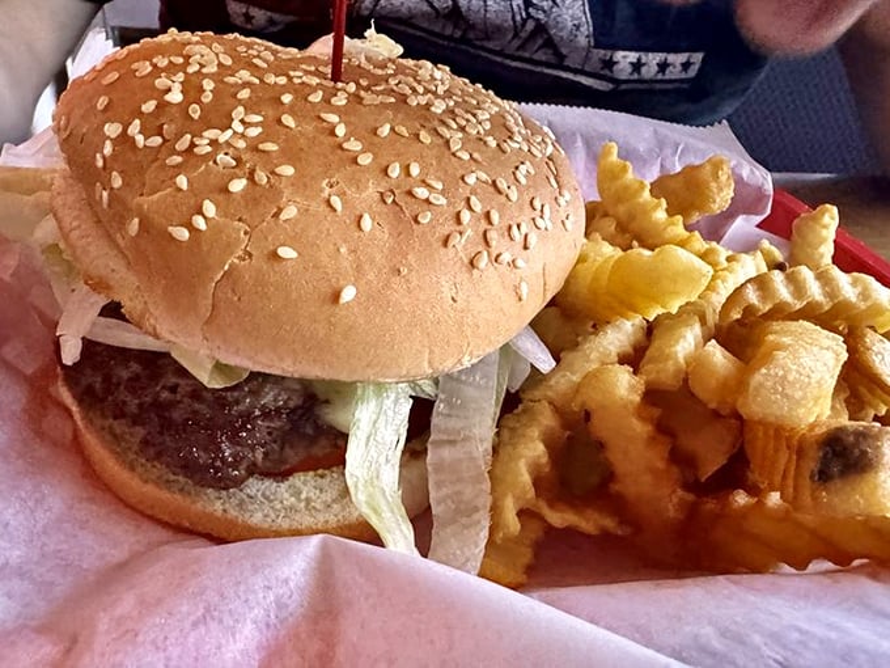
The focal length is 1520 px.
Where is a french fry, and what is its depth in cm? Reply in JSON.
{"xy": [632, 445], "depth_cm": 31.1}
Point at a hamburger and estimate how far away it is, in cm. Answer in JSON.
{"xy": [296, 277], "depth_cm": 29.7}
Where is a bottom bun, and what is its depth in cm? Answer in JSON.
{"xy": [234, 503], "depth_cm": 32.6}
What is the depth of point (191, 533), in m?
0.33
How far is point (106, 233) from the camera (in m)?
0.32
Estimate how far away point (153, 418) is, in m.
0.33
